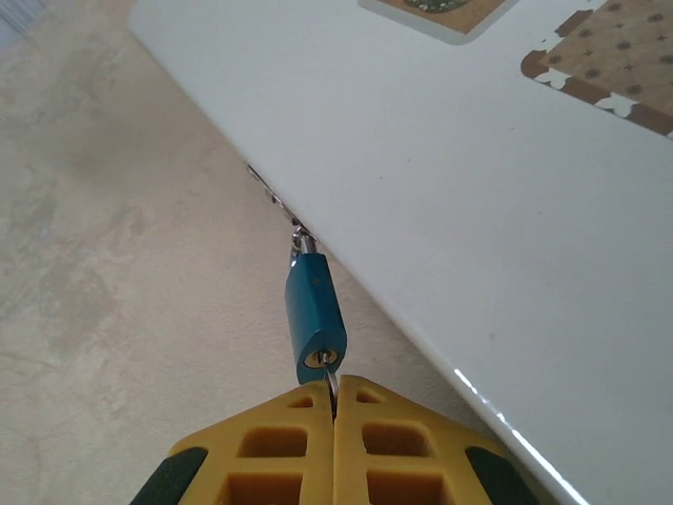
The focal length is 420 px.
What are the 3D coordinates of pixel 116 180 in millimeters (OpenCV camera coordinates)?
(-138, -44, 261)

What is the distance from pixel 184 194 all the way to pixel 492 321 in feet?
0.68

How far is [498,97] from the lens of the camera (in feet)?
0.24

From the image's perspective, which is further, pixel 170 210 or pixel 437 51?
pixel 170 210

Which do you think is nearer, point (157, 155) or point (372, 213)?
point (372, 213)

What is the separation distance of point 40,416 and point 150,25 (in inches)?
7.05

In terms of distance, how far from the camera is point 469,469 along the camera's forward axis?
5.9cm

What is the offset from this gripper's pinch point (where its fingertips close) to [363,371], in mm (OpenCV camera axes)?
(10, 9, 53)

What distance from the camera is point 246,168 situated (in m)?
0.22

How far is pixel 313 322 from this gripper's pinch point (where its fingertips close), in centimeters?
1.9

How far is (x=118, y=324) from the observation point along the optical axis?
0.20 meters

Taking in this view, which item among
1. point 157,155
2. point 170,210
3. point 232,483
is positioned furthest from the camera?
point 157,155

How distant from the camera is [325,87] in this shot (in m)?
0.09

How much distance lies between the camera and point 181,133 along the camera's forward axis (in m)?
0.26

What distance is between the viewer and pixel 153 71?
313 mm

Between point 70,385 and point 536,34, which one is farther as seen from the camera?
point 70,385

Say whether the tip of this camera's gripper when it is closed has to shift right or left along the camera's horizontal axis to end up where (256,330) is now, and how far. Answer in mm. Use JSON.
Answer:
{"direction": "left", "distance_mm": 33}

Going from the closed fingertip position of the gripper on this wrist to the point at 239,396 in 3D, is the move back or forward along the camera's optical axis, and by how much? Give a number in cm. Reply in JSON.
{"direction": "forward", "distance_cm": 6.6}

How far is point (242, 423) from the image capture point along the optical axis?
72 mm

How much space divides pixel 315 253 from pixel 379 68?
0.05 m

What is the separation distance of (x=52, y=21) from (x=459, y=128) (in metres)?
0.55

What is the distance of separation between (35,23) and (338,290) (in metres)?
0.54

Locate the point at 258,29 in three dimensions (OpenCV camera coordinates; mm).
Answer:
(-21, -62, 116)

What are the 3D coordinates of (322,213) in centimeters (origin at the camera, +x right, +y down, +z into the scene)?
(-0.2, -0.7, 7.8)

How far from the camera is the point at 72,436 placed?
18.0cm

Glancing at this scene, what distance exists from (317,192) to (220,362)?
0.377ft

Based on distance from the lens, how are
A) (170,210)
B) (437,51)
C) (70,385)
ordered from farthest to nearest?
(170,210)
(70,385)
(437,51)
